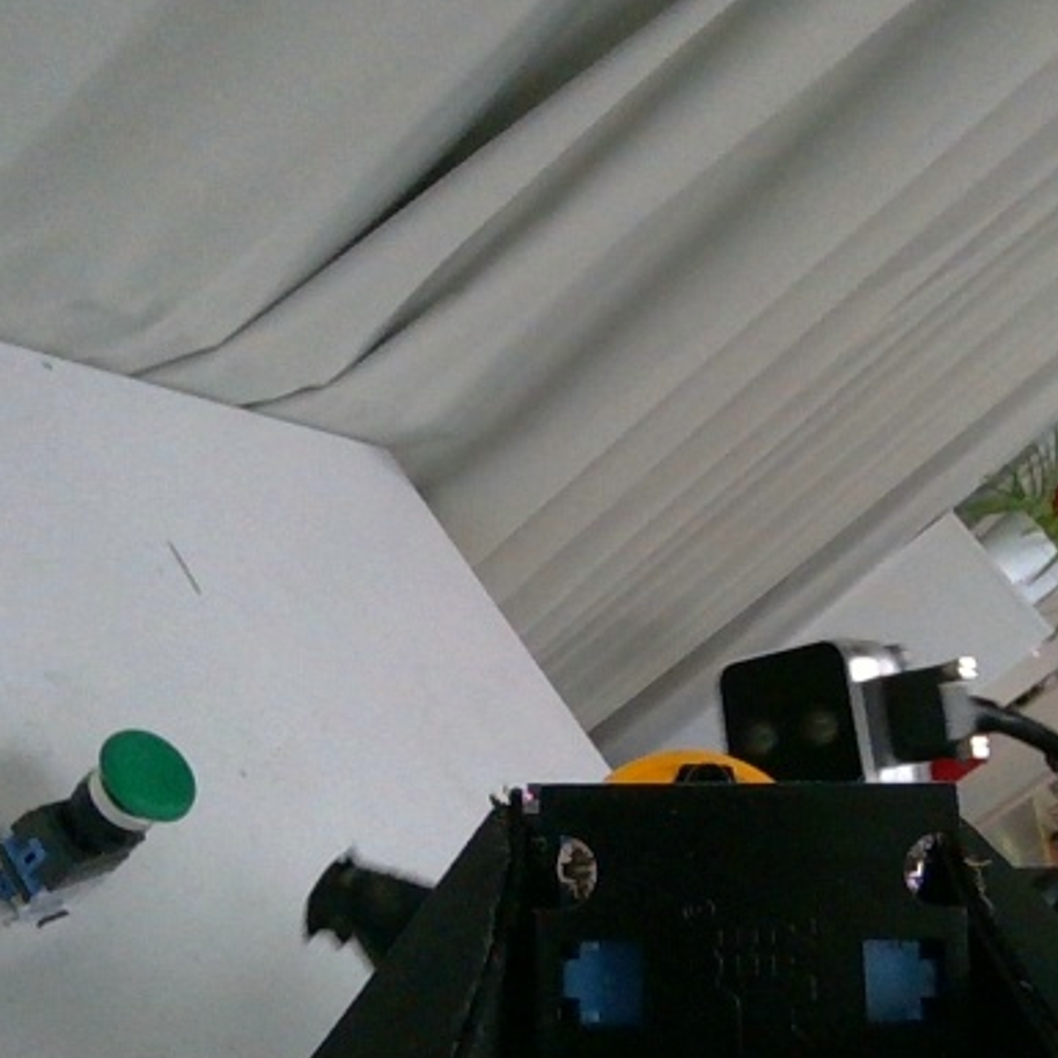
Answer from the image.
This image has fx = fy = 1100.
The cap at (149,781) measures 37 mm across.
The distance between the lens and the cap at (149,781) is 388 mm.
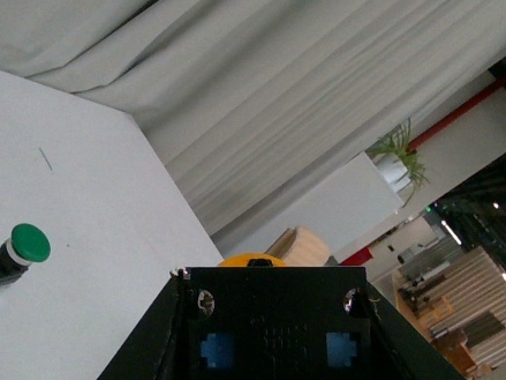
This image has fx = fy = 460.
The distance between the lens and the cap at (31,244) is 389 mm.
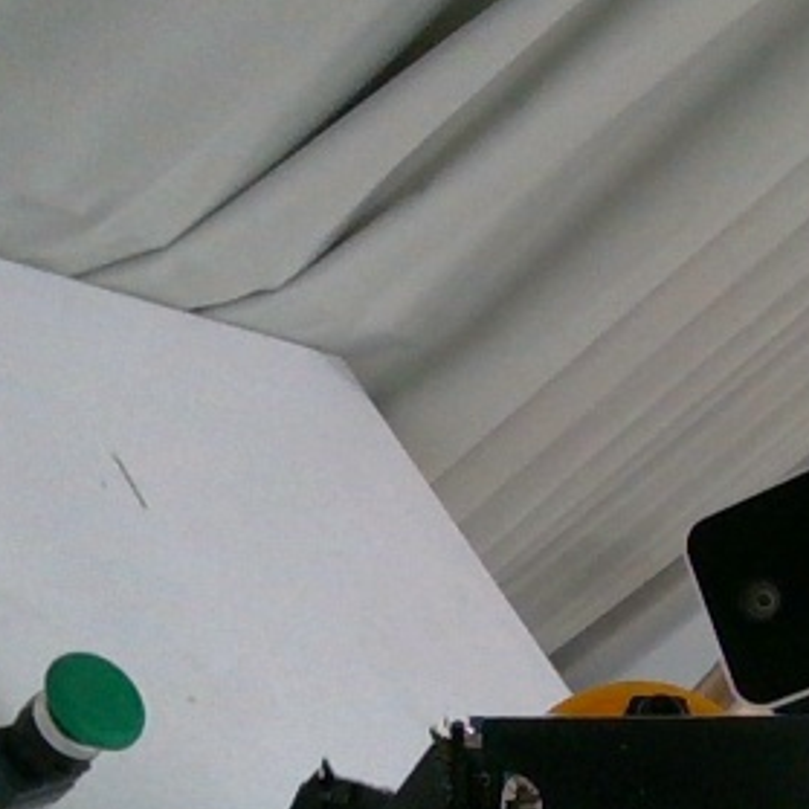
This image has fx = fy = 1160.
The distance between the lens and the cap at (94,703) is 387 mm.
